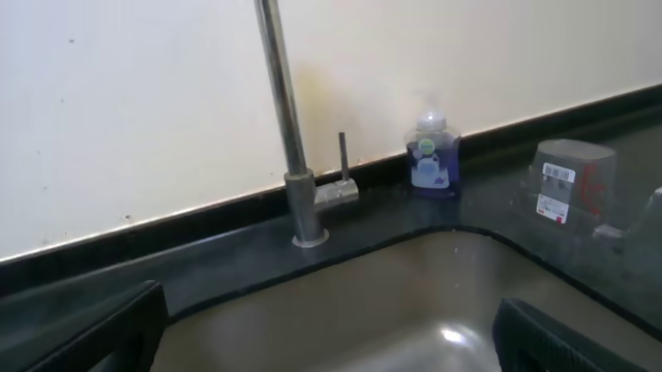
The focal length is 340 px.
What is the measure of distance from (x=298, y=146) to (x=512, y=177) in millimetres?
308

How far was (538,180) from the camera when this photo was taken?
384 mm

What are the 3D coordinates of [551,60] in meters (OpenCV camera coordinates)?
(0.380, -0.225, 0.578)

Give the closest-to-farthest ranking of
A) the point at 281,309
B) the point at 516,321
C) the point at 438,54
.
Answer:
1. the point at 516,321
2. the point at 281,309
3. the point at 438,54

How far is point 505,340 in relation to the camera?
0.300 ft

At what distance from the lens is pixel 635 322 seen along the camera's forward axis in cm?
24.6

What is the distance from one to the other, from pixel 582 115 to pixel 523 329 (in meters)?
0.688

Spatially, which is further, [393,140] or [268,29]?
[393,140]

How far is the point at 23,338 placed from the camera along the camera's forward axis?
13.35 inches

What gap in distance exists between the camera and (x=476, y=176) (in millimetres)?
496

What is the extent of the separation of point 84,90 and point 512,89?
2.047ft

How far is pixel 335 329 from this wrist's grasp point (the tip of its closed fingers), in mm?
271

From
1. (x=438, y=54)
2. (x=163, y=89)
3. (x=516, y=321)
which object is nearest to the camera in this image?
(x=516, y=321)

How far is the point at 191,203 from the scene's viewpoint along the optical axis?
463 mm

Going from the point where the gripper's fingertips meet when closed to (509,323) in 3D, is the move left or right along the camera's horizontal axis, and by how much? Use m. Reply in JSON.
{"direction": "right", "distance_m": 0.047}

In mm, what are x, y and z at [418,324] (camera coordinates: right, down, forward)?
(96, 149, 374)

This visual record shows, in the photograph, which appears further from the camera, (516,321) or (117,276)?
(117,276)

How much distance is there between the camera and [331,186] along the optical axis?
417 mm

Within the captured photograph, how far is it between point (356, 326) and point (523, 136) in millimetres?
446

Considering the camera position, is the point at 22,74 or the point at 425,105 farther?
the point at 425,105

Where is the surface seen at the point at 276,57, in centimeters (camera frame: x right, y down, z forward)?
(-5.8, -14.1, 35.4)

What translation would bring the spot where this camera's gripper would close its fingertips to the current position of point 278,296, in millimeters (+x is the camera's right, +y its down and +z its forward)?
(-54, 77, 242)

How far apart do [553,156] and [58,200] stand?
22.74 inches

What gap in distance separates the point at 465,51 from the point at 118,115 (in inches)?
19.56

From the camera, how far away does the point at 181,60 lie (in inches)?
16.13

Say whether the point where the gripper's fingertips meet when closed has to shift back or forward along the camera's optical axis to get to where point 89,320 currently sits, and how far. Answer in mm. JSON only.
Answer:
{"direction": "back", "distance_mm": 28}

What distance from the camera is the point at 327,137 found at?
0.495m
